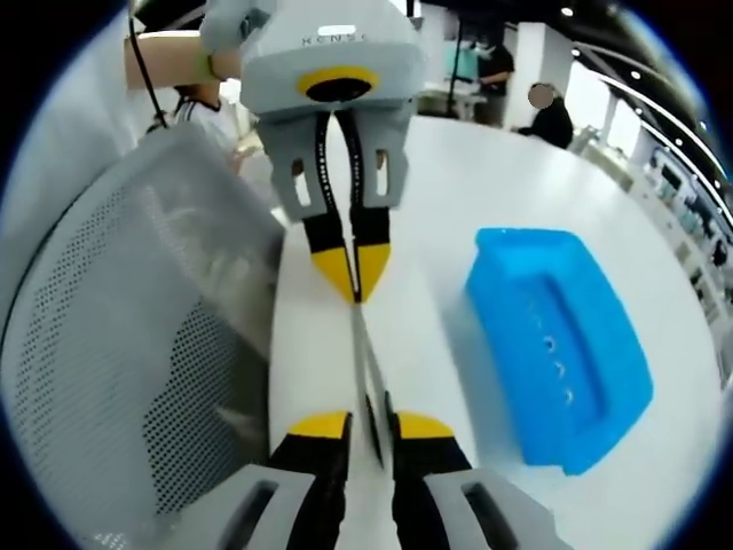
**From where the camera sits, does the surface at <318, 439> lie nearer than the surface at <449, 117>? Yes or no?**
Yes

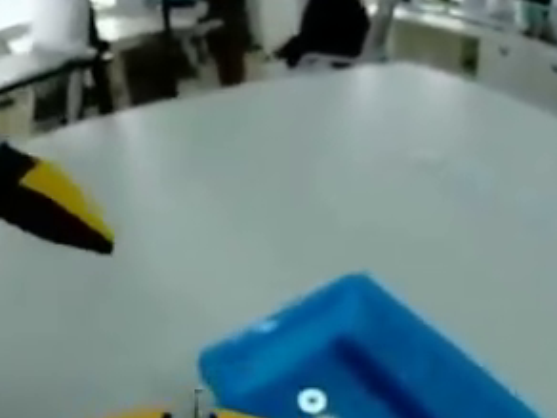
**From where the camera sits, does the surface at <184, 262> lie nearer than the surface at <355, 296>? Yes or no?**
No

